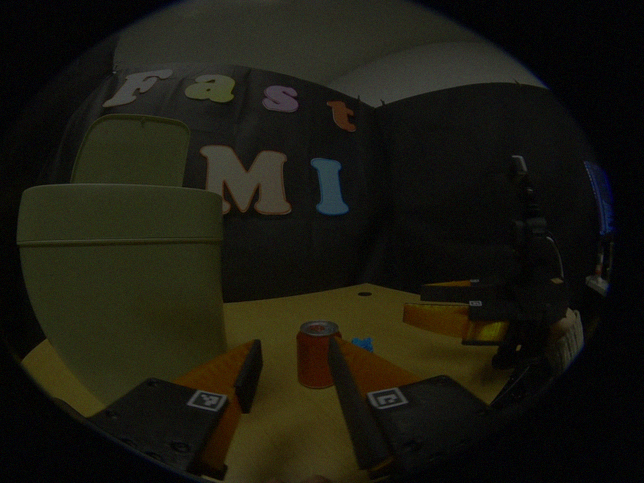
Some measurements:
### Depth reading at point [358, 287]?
0.938 metres

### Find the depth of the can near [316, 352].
0.216 metres

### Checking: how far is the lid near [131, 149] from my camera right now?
0.190 metres

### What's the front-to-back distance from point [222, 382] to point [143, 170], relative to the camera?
0.141 metres

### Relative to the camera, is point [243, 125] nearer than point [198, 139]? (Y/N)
N

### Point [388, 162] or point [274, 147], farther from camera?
point [388, 162]

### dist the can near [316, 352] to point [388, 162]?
1.191 metres

